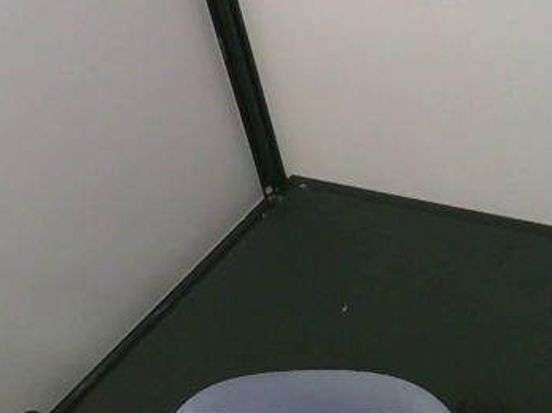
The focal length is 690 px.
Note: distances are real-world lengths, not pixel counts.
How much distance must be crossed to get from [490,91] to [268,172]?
14.12 inches

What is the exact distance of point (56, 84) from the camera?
709 millimetres

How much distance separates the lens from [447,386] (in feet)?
2.14

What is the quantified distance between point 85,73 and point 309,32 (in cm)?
27.0

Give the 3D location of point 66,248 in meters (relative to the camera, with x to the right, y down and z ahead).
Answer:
(-0.238, 0.048, 0.757)

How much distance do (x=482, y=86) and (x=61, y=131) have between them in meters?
0.45

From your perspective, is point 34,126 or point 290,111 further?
point 290,111

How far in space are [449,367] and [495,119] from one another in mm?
266

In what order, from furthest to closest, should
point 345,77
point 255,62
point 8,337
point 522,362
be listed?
1. point 255,62
2. point 345,77
3. point 8,337
4. point 522,362

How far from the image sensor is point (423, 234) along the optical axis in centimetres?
83.0

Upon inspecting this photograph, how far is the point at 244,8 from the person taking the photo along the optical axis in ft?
2.83

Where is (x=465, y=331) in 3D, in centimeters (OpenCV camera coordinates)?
(18.1, 12.1, 69.9)

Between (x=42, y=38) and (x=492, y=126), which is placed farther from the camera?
(x=492, y=126)

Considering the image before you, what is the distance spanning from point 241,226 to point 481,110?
1.172ft

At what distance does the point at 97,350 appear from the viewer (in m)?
0.82

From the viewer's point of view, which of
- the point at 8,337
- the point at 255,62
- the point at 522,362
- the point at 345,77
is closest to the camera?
the point at 522,362

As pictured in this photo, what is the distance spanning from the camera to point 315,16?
0.80m

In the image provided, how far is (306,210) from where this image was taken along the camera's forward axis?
921 mm

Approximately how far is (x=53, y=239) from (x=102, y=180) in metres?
0.09

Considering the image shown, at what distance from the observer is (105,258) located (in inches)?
31.74

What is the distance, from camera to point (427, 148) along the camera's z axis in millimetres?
830

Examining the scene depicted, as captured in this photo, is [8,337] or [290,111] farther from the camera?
[290,111]

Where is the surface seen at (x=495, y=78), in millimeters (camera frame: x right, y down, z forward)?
(219, -130, 724)
